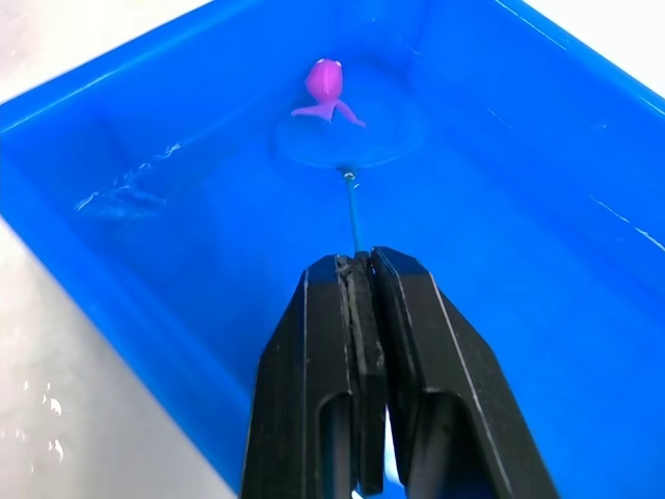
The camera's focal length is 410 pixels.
Operator: What's the depth to the pink fish at (325, 89) in m?
Robot: 0.187 meters
Operator: Not the pixel distance, the real one: how far is the pink fish at (325, 89) from point (550, 44) in m?
Robot: 0.094 meters
Operator: Please compute the straight-line distance between point (123, 313) and point (90, 394). [m]
Robot: 0.079 meters
Operator: Is point (123, 313) nearer to the point the photo was taken from than point (1, 368)? Return a boolean.
Robot: True
Operator: Need depth of point (126, 160) from the camera. [m]
Robot: 0.163 meters
Operator: please estimate depth for point (550, 44)
[m]
Robot: 0.162 meters
Operator: Which is closest to the camera between point (6, 127) and point (90, 394)?
Robot: Point (6, 127)
Operator: In the actual world, point (126, 160) is how far from point (6, 127) in m?
Robot: 0.047 meters
